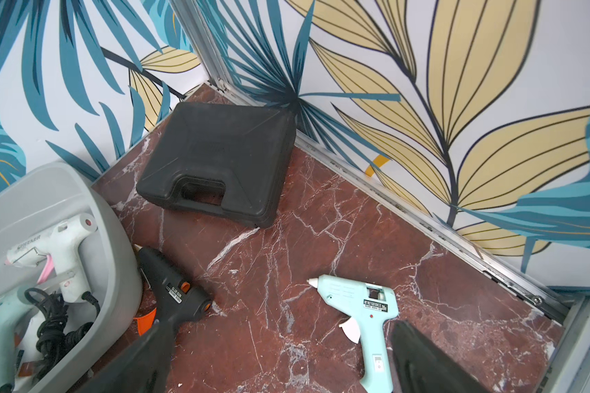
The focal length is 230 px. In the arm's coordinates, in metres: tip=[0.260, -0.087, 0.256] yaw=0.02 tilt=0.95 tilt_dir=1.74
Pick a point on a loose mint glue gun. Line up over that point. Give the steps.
Loose mint glue gun: pixel (362, 313)
Where the gripper would land: (318, 329)
Gap right in the picture ≈ 0.057 m
Gap up in the picture ≈ 0.018 m
Picture right, in the arm's axes = (cos(yaw), sin(yaw)) = (cos(0.02), sin(0.02)) = (1.000, 0.020)
Picture up, in the arm's axes = (-sin(yaw), cos(yaw)) = (-0.020, 1.000)
Move = gap right × picture right + gap up × picture up = 0.057 × (1.000, 0.020) + 0.018 × (-0.020, 1.000) = (0.057, 0.019) m
Target = tip + move = (0.260, -0.087) + (0.057, 0.019) = (0.317, -0.068) m
Distance to move = √(0.057² + 0.019²) = 0.060 m
Lined up before moving (within 0.02 m)? 0.060 ≥ 0.02, so no
